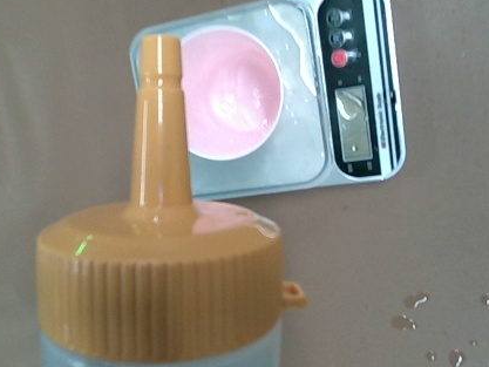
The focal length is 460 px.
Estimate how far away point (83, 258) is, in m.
0.077
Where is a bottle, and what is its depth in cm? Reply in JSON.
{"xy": [164, 293], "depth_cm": 7.6}
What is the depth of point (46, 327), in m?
0.083
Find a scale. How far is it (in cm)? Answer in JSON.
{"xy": [333, 129], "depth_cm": 34.7}
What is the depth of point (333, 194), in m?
0.378
